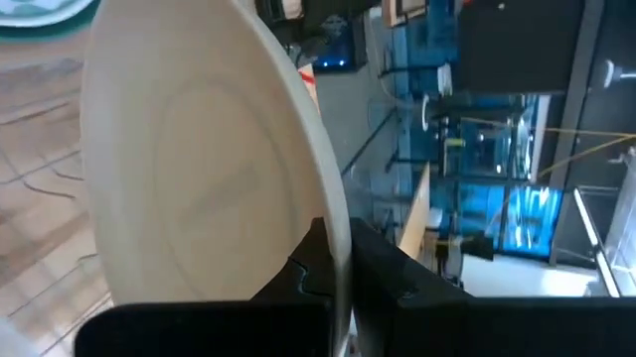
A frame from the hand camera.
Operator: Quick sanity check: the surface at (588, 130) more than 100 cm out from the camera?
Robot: yes
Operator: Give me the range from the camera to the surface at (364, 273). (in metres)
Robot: about 0.072 m
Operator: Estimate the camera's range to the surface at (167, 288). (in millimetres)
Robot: about 178 mm
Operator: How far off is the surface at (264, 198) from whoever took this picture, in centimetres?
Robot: about 14.3 cm
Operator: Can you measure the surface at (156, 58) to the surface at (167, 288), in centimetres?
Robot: about 12.1 cm
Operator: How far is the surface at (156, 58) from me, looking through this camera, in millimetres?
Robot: about 149 mm
